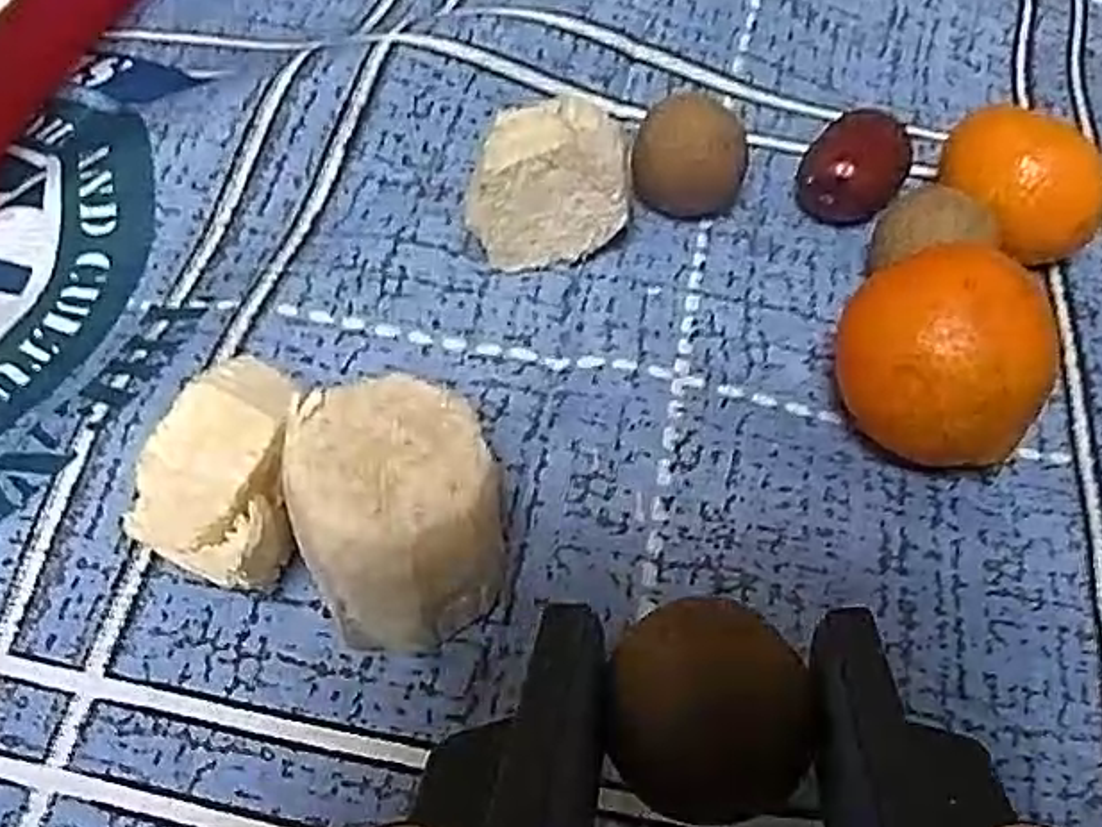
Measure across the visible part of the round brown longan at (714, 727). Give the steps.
Real size ≈ 2.4 cm
Edge pixels: (714, 597), (714, 826)
Size in pixels = 826 − 597 = 229 px
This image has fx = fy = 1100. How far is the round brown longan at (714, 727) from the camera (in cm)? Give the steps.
Depth = focal length × real size / size in pixels = 1100 × 2.4 / 229 = 11.5 cm
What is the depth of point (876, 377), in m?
0.15
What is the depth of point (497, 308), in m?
0.18
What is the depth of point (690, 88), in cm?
22.6
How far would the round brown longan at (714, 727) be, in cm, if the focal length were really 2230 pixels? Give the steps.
Depth = focal length × real size / size in pixels = 2230 × 2.4 / 229 = 23.4 cm
